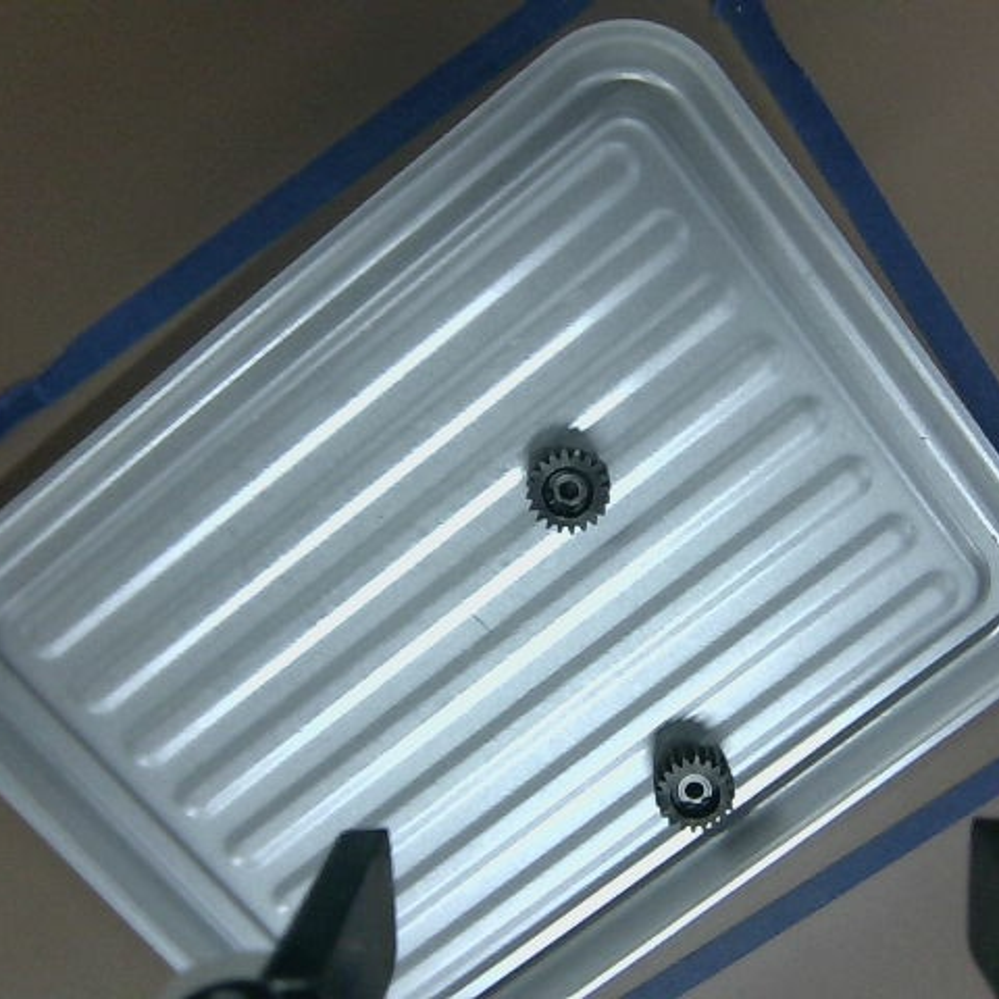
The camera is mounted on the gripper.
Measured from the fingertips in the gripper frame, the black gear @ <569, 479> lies 21 mm to the left, 56 mm up and 88 mm forward.
